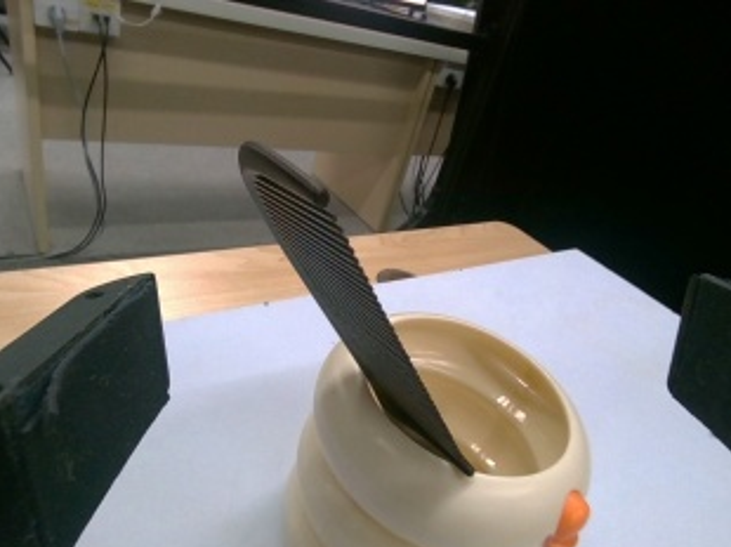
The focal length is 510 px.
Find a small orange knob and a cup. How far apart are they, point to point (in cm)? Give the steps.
Small orange knob: pixel (567, 538), depth: about 16.2 cm
Cup: pixel (385, 508), depth: about 15.9 cm
Gap in the image plane: about 5.9 cm
Depth gap = 16.2 - 15.9 = 0.3 cm
Distance = sqrt(gap in the image plane^2 + depth gap^2) = sqrt(5.9^2 + 0.3^2) = 5.9 cm
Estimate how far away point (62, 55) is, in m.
1.197
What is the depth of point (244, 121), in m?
1.525
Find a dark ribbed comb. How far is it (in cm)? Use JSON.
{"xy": [288, 194], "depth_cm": 10.0}
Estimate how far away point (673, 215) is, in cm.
110.9
